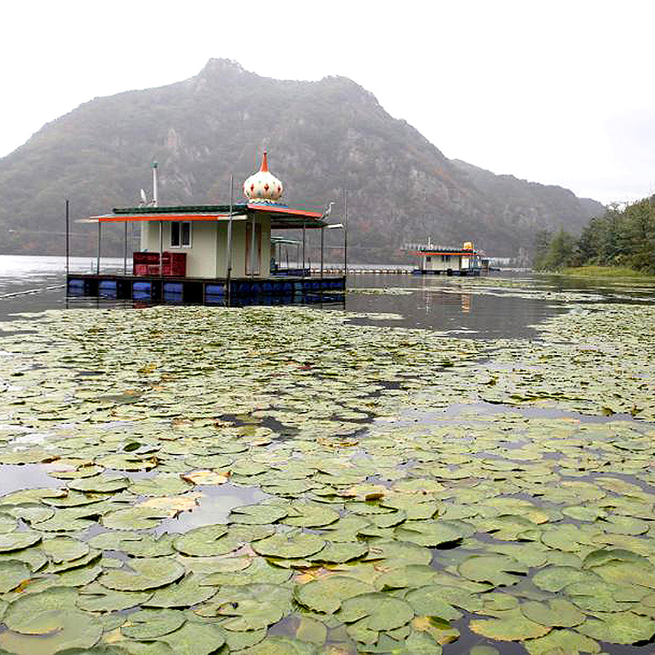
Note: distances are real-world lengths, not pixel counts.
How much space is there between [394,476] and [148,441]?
2276 millimetres

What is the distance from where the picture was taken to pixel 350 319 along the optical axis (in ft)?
64.5

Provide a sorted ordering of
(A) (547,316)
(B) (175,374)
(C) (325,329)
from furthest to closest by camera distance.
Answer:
(A) (547,316) → (C) (325,329) → (B) (175,374)

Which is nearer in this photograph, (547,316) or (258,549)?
(258,549)

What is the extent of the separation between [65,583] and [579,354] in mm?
11254

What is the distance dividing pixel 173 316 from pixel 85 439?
45.6 feet

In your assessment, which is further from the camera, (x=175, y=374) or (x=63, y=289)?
(x=63, y=289)

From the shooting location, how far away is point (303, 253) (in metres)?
41.7

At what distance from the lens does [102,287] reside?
3011 cm

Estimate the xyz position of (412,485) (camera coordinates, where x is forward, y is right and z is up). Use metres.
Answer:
(4.84, 0.64, -1.18)

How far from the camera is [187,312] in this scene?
2078 cm

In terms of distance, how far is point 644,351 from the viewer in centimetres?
1316

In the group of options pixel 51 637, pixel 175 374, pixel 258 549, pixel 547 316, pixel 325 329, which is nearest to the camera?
pixel 51 637

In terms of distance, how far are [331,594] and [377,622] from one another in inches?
12.6

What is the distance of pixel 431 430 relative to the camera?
6.51 meters

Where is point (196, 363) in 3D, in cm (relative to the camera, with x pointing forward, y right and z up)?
(1037, -211, -57)

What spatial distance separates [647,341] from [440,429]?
1056 cm

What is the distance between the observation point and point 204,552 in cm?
362

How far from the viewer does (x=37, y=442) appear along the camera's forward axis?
5711 millimetres

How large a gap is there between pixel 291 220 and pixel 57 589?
2951 centimetres

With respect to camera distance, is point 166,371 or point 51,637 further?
point 166,371

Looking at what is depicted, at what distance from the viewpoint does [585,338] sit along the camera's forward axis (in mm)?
15320

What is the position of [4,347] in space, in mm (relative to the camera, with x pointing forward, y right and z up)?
(11539, -5788, -358)
